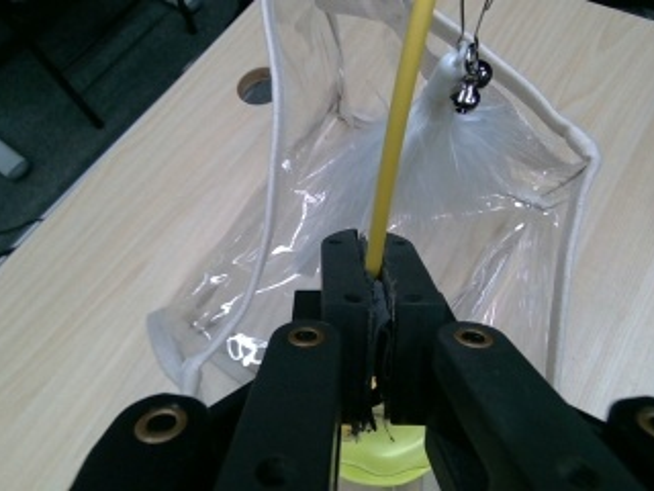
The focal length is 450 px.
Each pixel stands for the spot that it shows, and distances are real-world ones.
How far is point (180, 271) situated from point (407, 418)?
31.8 cm

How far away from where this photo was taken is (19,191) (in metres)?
1.217

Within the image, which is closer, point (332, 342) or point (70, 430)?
point (332, 342)

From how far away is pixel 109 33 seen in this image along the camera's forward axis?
1417 millimetres

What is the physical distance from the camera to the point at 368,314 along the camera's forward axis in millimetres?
84

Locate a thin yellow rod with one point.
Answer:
(397,131)

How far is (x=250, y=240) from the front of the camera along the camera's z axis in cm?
37.5

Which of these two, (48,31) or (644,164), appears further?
(48,31)

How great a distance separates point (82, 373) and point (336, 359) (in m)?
0.347

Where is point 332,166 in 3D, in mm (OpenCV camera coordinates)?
(5, -69, 390)

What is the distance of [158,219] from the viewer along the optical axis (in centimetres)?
39.4

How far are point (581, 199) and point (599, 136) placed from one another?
0.273 m

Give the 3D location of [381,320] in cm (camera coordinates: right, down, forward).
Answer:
(1.1, 1.5, 9.0)

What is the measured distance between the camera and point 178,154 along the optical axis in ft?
1.379

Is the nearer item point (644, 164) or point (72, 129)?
point (644, 164)

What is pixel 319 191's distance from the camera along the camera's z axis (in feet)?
1.258

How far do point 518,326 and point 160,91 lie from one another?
127.0 cm

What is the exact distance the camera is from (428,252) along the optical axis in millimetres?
354
